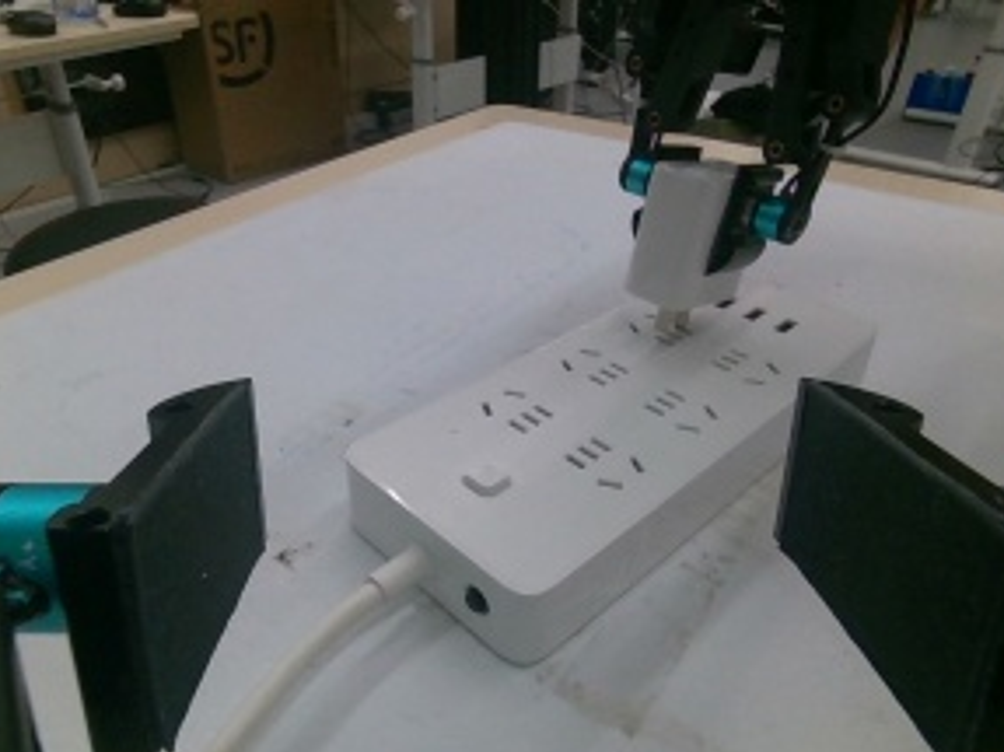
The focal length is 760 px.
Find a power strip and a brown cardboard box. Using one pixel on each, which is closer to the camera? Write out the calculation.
Power strip: pixel (550, 480), depth ≈ 23.5 cm
Brown cardboard box: pixel (257, 64), depth ≈ 248.0 cm
Compare the depths: 23.5 < 248.0
Answer: power strip
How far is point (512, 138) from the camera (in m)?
0.64
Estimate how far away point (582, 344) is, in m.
0.30
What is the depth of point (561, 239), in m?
0.46
